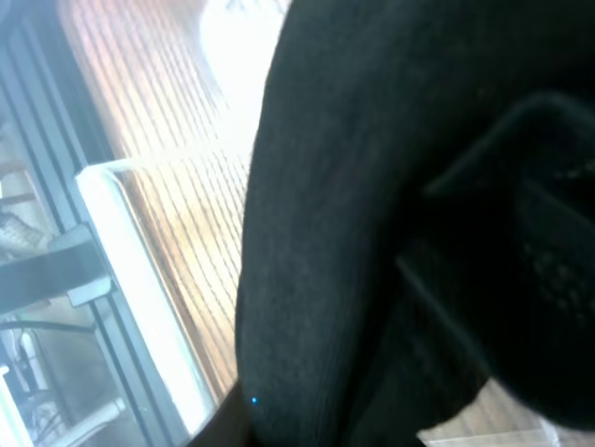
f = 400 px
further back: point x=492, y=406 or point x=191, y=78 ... point x=191, y=78
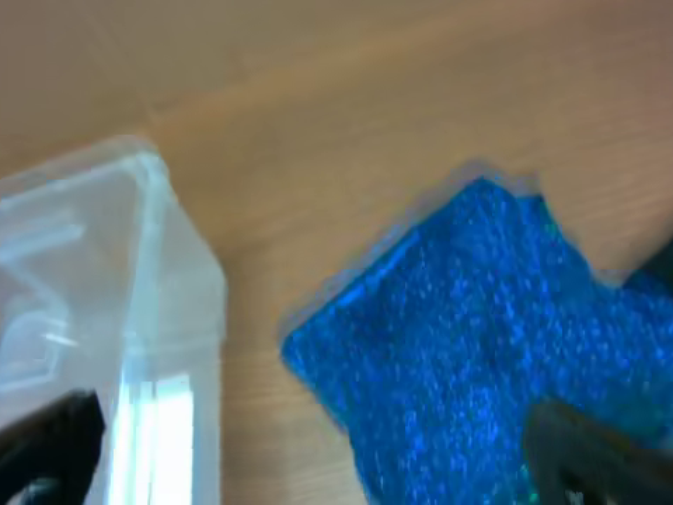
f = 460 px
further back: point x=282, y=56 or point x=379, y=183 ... point x=282, y=56
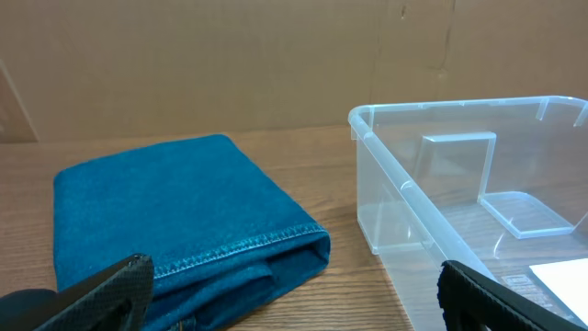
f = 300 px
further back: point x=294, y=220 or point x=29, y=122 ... point x=29, y=122
